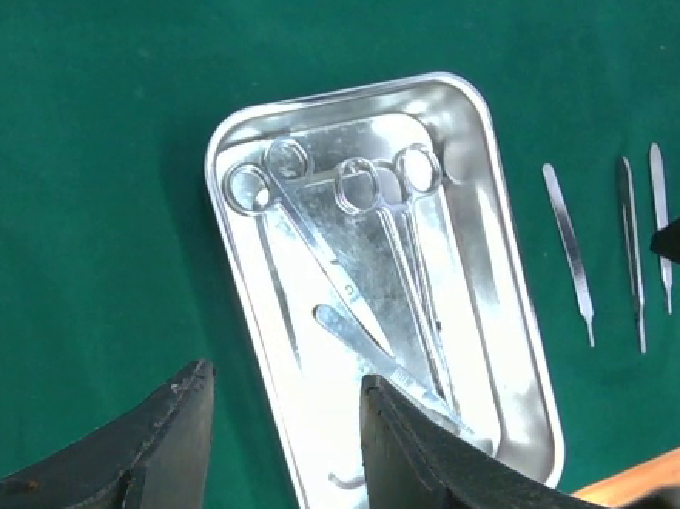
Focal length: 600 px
Operator: How far to the side of the end effector does the tray located at (327,266) lie (centimeters)? Positive means right.
Robot: 2.0
Operator: How far to the side of the end effector does the green cloth located at (8,99) lie (centimeters)? Use signs: + is right.
Robot: -13.0
Operator: How far from the camera would you say the green cloth located at (8,99) is (centimeters)?
Robot: 27.3
